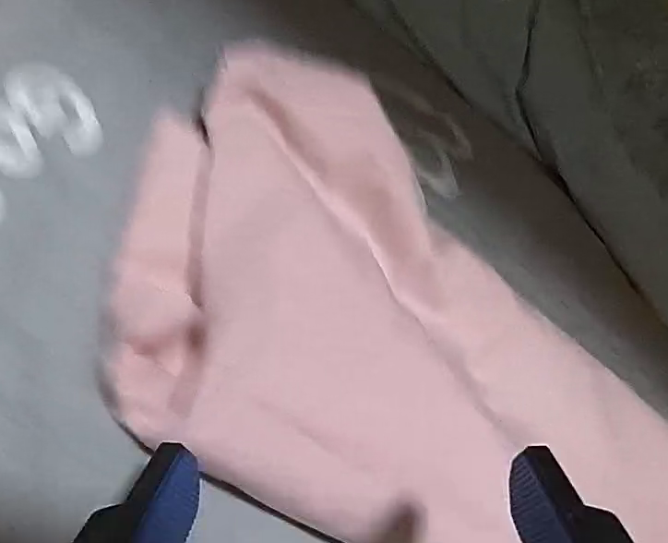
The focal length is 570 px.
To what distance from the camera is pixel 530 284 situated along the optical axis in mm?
367

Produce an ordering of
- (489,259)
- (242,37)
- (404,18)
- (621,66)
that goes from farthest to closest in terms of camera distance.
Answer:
(621,66)
(404,18)
(489,259)
(242,37)

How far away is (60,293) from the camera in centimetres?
13.6

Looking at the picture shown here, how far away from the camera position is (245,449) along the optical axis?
136 millimetres

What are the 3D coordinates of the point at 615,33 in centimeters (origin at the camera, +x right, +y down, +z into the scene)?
(43.5, -37.9, 75.5)

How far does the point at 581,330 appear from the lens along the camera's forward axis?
0.39 m

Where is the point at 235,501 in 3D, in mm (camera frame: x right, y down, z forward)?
(-25, 57, 132)

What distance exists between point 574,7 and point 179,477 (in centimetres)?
66.9

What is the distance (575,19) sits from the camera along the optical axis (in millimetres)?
564

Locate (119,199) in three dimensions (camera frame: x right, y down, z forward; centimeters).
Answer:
(-6.7, -2.3, 16.8)

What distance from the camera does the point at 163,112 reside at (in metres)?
0.21

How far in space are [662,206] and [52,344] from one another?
2.040 ft

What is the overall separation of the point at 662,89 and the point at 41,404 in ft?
2.99

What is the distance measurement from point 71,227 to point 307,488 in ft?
0.32

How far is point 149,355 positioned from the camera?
13.8 cm

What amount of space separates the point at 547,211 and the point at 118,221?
42.6 cm

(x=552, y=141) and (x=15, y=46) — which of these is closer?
(x=15, y=46)

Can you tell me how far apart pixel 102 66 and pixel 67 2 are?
4.4cm

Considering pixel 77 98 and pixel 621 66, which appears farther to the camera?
pixel 621 66

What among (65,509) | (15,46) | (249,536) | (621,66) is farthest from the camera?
(621,66)

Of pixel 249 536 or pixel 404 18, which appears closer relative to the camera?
pixel 249 536

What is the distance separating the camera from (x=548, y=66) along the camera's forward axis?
53.6cm

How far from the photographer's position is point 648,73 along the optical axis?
2.454 ft
